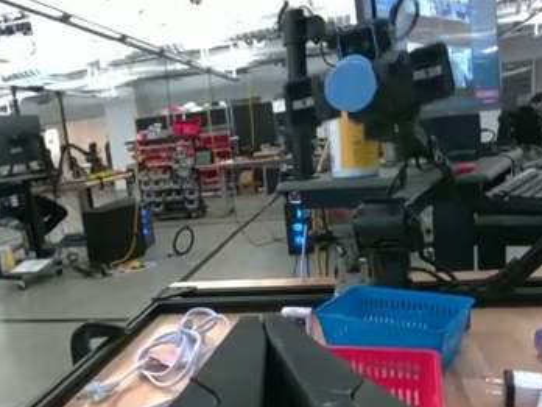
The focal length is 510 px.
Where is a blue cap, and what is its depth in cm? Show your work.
Pixel: (352, 80)
Endpoints: (335, 68), (369, 102)
Apparent size = √((369 − 335)² + (102 − 68)²) = 48 px
Physical size ≈ 5.3 cm
Depth = focal length × physical size / apparent size = 510 × 5.3 / 48 = 56.3 cm
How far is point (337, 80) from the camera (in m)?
0.557
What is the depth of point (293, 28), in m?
1.146
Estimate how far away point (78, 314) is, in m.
3.439
